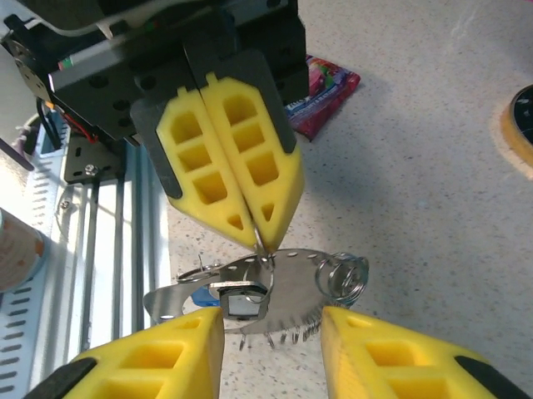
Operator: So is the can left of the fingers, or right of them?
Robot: In the photo, the can is found to the left of the gripper.
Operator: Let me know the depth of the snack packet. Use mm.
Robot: The depth of the snack packet is 427 mm.
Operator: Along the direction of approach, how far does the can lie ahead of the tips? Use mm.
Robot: Measured along the approach axis, the fingertips are short of the can by 191 mm.
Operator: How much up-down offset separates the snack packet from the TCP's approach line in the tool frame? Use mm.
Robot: Relative to where the jaws point in the wrist view, the snack packet is 25 mm up.
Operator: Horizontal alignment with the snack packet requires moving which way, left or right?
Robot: To bring the tool in line with the snack packet, nudge it right.
